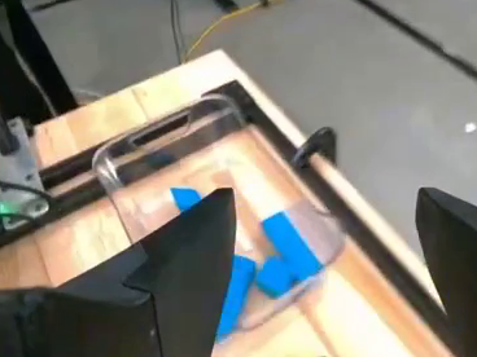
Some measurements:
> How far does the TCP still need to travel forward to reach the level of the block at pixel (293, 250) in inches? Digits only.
12
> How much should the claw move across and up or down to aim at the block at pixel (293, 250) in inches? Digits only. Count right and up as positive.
(+0, -9)
